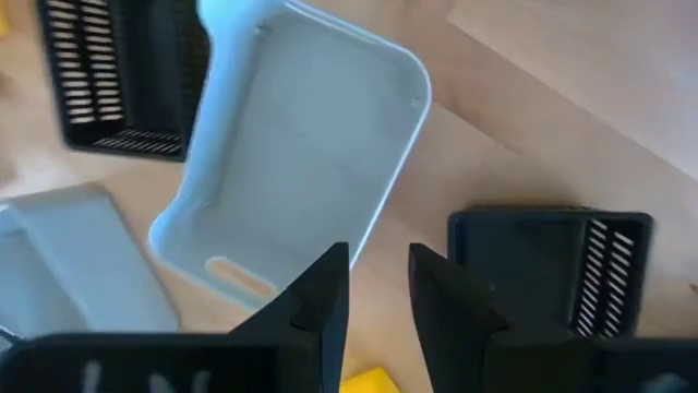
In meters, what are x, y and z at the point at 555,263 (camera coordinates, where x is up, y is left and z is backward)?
(-0.051, -0.160, -0.268)

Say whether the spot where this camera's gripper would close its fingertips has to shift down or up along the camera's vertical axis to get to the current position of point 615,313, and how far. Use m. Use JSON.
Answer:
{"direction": "down", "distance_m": 0.060}

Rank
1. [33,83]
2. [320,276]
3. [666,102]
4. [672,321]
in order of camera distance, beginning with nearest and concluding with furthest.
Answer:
[320,276], [666,102], [672,321], [33,83]

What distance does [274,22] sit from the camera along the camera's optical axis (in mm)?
265

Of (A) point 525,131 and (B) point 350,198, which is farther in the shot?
(B) point 350,198

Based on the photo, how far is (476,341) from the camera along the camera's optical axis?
6.2 centimetres

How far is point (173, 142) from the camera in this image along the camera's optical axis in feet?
0.947

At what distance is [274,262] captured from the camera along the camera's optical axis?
1.072 feet

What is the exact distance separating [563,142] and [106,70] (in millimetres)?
364

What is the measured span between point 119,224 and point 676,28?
0.460 m

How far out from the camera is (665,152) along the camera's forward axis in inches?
9.37

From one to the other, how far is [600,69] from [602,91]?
1.4 centimetres

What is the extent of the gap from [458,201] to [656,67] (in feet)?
0.495

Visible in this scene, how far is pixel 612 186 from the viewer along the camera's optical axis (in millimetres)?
251

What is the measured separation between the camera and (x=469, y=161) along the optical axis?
0.870ft

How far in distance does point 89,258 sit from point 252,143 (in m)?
0.172

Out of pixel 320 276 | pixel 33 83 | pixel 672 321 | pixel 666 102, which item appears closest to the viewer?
pixel 320 276

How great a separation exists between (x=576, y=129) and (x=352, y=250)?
191 millimetres

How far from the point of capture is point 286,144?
290mm

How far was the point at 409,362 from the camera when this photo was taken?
0.331 metres

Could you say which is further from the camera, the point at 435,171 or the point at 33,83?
the point at 33,83

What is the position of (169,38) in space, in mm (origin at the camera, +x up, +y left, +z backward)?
(128, 144, -285)

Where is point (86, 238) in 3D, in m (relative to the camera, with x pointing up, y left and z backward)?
(-0.037, 0.226, -0.304)

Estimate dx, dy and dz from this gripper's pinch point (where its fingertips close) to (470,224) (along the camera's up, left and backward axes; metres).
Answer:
(-0.003, -0.084, -0.158)

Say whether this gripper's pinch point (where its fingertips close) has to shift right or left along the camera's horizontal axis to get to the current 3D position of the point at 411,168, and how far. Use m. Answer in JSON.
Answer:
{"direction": "right", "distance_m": 0.040}

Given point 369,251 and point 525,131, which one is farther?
point 369,251

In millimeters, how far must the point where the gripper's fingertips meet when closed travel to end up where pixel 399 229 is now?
187
